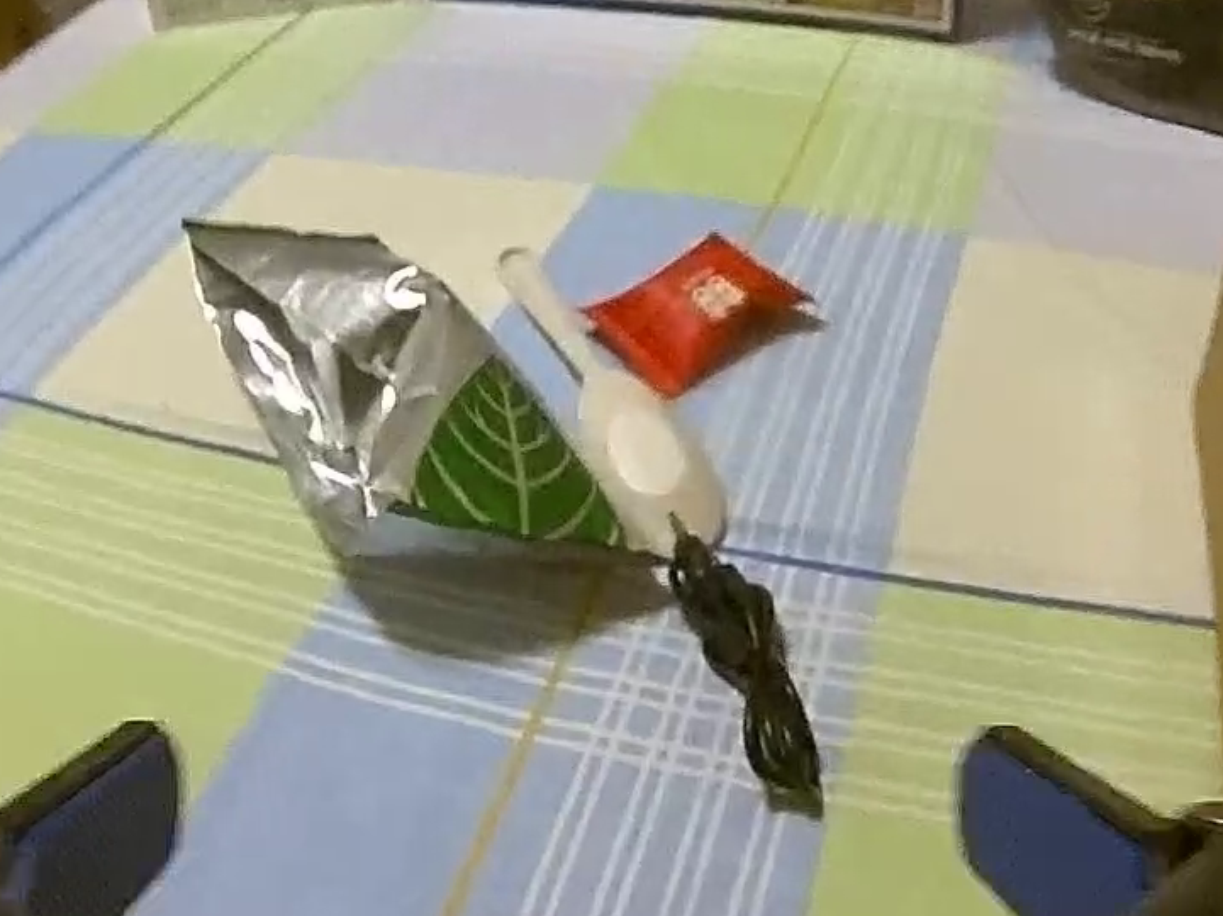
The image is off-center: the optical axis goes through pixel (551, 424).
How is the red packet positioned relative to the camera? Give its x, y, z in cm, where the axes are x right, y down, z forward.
(4.4, -3.8, 39.3)
